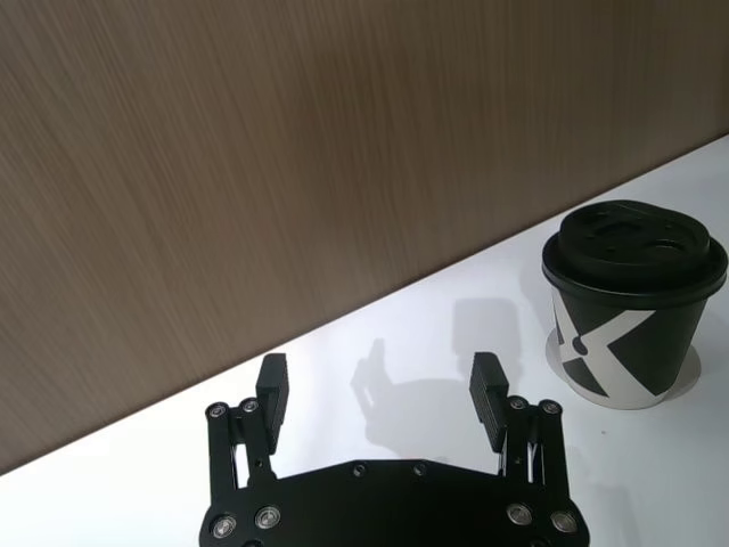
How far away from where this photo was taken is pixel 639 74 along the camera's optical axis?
0.486 meters

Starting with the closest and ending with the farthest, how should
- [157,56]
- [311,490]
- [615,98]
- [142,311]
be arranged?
1. [311,490]
2. [157,56]
3. [142,311]
4. [615,98]

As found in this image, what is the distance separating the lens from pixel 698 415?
0.247 meters

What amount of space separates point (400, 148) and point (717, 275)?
248mm

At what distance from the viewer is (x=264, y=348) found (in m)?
0.400

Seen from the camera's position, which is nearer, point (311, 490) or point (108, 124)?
point (311, 490)

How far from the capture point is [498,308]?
0.389m

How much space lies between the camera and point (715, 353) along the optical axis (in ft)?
0.916

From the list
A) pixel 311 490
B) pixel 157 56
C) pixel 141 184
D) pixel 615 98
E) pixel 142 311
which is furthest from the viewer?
pixel 615 98

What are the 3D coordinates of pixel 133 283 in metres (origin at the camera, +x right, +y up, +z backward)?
(-0.168, -0.005, -0.326)

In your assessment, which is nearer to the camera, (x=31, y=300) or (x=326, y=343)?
(x=31, y=300)

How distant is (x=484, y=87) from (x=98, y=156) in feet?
1.042

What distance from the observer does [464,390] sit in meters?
0.318

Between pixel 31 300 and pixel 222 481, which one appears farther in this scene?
pixel 31 300

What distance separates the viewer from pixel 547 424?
5.64 inches

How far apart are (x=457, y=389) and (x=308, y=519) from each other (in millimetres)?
226

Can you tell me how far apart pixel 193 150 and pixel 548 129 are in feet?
1.141

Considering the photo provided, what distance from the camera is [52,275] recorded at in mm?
299

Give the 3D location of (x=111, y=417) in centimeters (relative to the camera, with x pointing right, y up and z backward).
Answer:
(-20.5, -11.5, -36.1)

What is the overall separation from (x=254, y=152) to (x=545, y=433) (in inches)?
10.74

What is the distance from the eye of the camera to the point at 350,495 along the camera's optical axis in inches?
4.49

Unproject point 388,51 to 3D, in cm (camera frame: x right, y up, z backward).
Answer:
(2.0, 17.6, -35.0)

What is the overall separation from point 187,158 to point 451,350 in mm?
242
